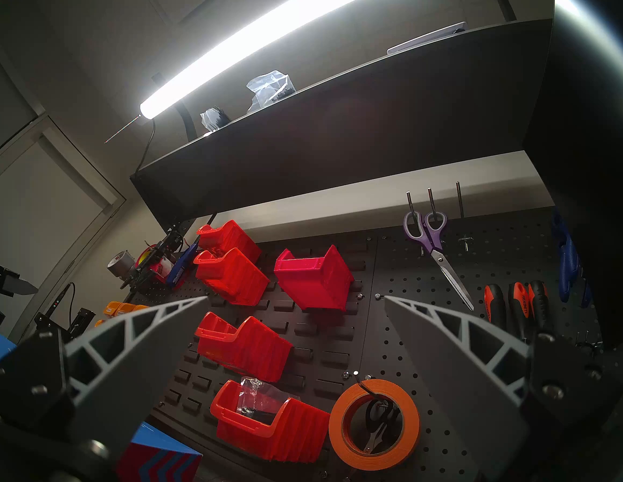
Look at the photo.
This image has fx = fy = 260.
Estimate the camera's range to point (189,441). Round it.

45cm.

Give the depth of point (298,171) relative to the camera. Round it.

78cm.

How far does point (47,255) lie from the point of view of this shot? Round it.

170cm.

